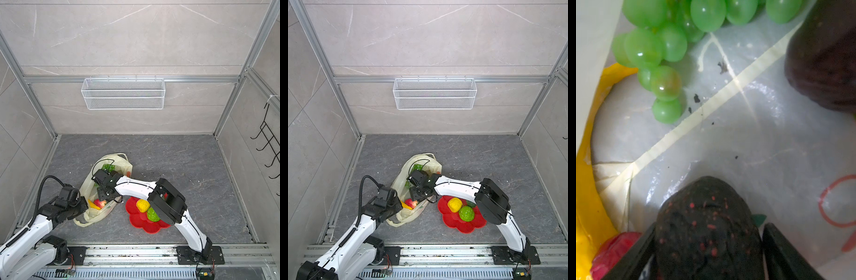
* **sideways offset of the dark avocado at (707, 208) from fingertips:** Left 0.2 centimeters
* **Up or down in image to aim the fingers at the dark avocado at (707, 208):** Up
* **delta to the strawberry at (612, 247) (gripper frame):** Left 6.2 centimeters; down 1.3 centimeters; back 0.1 centimeters
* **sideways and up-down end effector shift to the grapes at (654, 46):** Left 2.9 centimeters; up 9.2 centimeters
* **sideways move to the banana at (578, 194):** Left 9.5 centimeters
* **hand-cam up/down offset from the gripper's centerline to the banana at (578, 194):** Up 0.4 centimeters
